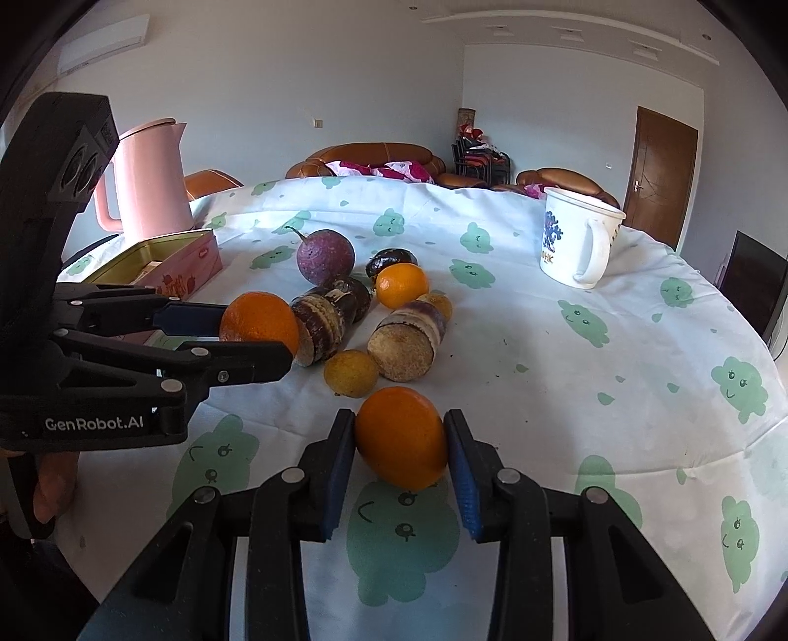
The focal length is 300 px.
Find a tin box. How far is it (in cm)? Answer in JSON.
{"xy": [167, 262], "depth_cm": 21.1}
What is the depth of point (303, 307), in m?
0.165
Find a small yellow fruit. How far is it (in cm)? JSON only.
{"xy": [350, 373], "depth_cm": 15.0}
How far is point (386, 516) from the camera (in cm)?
10.9
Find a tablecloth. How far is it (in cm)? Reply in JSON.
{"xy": [615, 355], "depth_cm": 19.4}
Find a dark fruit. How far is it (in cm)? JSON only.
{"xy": [391, 259], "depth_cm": 23.7}
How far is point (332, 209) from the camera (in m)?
0.422
